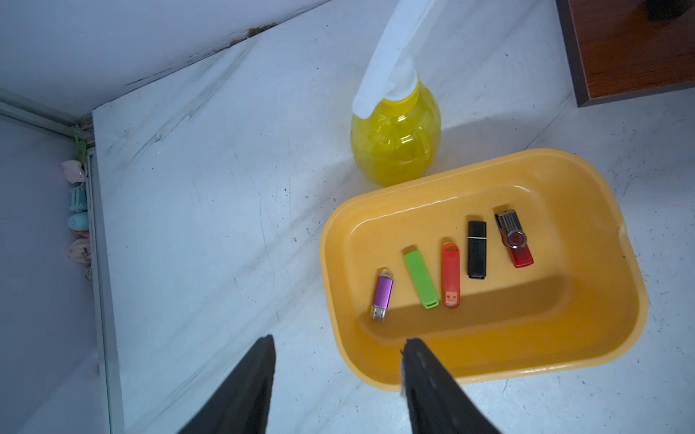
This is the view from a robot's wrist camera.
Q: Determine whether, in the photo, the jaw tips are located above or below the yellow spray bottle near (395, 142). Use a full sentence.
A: The jaw tips appear below the yellow spray bottle near (395, 142) in the photo.
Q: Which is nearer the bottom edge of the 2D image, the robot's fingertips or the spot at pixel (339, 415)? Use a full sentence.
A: The spot at pixel (339, 415) is closer to the bottom edge than the robot's fingertips.
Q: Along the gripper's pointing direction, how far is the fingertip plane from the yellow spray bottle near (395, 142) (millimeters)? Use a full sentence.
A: The approach-axis offset between the TCP and the yellow spray bottle near (395, 142) is 146 mm.
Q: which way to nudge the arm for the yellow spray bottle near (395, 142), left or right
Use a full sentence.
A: Aligning the TCP with the yellow spray bottle near (395, 142) requires a shift to the right.
